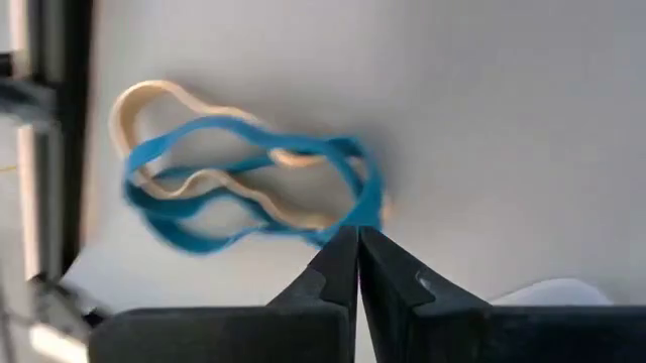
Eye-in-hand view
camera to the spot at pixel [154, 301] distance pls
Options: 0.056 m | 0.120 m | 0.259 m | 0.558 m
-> 0.259 m
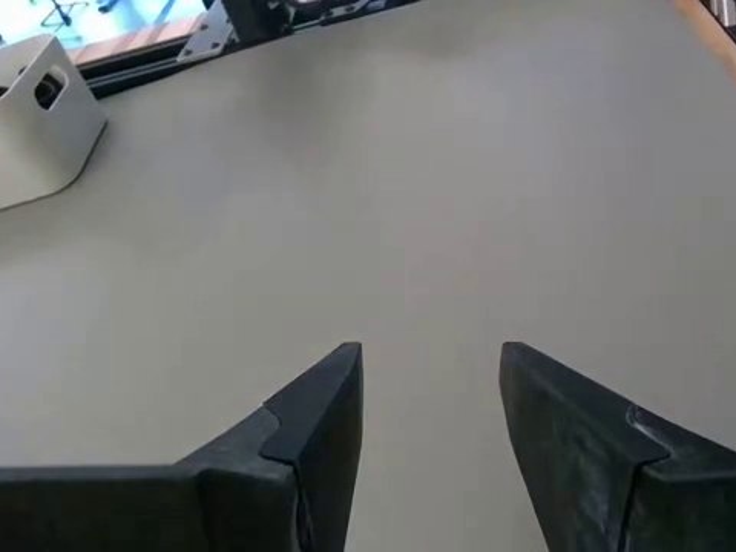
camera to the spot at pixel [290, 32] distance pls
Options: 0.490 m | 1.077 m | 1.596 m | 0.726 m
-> 0.490 m
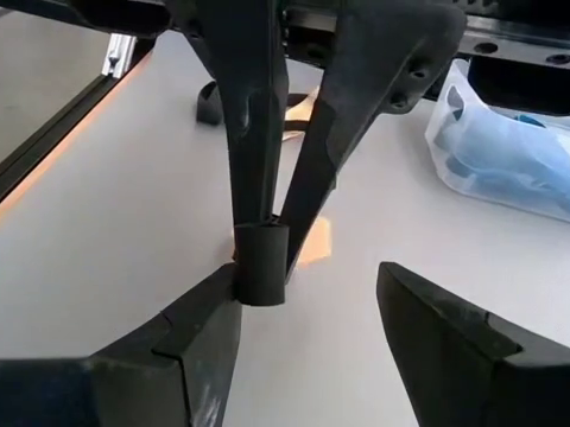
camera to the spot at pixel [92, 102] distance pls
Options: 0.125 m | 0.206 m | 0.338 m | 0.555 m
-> 0.338 m
